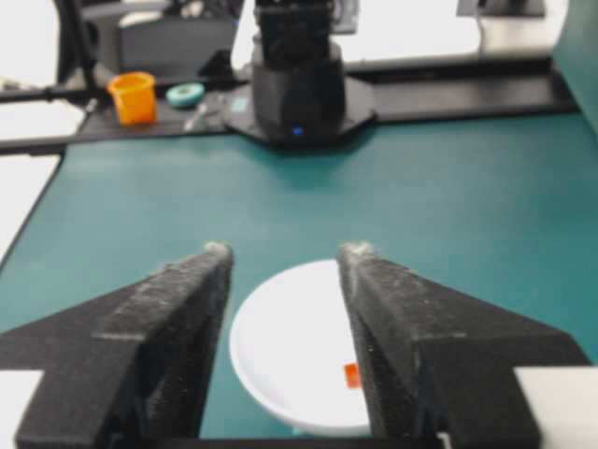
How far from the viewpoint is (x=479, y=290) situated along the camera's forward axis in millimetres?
548

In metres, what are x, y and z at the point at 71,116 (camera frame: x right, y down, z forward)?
(-0.338, -0.176, 0.916)

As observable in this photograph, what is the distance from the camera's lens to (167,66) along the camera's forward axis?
1.807 m

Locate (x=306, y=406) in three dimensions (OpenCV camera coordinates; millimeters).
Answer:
(8, 124, 433)

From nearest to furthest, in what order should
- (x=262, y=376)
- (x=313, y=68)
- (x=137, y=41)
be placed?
(x=262, y=376) < (x=313, y=68) < (x=137, y=41)

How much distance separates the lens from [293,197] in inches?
27.23

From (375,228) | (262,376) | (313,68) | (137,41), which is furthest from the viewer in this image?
(137,41)

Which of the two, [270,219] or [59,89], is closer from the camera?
[270,219]

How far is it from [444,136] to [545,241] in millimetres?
242

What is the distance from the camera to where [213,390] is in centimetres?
47.3

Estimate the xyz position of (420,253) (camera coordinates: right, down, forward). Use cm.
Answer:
(12.2, 2.0, 59.5)

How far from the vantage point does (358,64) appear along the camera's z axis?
0.998 m

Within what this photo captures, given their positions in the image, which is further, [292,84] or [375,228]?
[292,84]

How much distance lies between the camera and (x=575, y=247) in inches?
23.20

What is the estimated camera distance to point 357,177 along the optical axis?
28.38 inches

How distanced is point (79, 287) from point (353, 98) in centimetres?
46.1

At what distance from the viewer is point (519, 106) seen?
32.87 inches

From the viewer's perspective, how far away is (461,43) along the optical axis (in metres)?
1.064

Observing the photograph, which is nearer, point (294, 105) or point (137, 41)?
point (294, 105)

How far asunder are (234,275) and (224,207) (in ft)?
0.410

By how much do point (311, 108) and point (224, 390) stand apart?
424 mm

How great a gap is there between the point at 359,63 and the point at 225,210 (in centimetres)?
45.1

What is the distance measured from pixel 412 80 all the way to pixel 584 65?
0.852 ft
